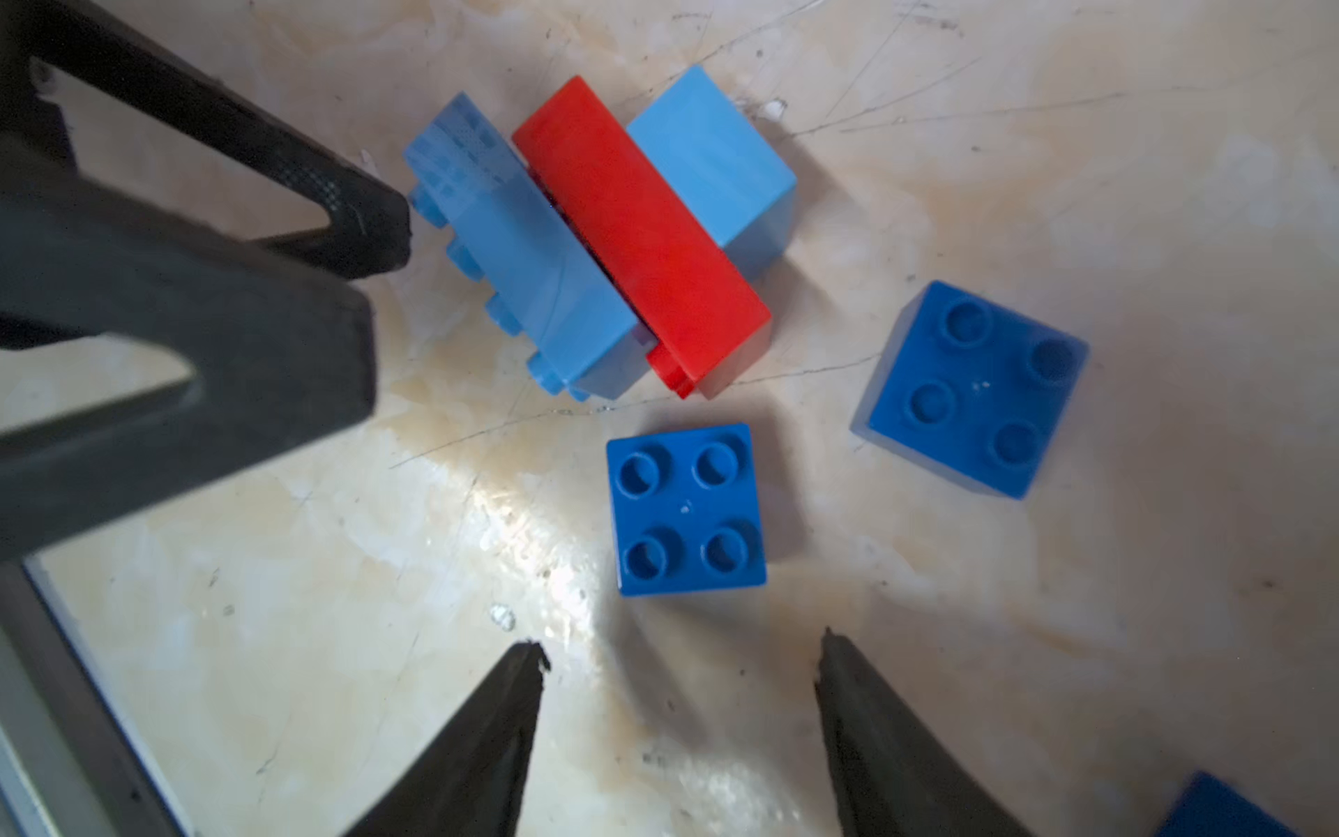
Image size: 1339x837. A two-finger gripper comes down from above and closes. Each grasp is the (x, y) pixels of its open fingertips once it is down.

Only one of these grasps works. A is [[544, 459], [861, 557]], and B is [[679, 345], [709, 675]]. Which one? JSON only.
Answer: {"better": "A", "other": "blocked"}

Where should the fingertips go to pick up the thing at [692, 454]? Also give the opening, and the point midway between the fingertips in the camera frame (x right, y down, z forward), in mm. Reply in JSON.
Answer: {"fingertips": [[584, 518], [805, 492]], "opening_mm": 54, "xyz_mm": [4, 21, 114]}

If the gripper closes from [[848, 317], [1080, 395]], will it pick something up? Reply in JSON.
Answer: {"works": true}

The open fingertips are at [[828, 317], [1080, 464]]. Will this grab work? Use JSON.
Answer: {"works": true}

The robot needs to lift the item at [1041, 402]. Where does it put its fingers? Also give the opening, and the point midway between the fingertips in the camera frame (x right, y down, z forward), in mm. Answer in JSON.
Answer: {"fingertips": [[832, 345], [1066, 453]], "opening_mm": 54, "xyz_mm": [62, -3, 107]}

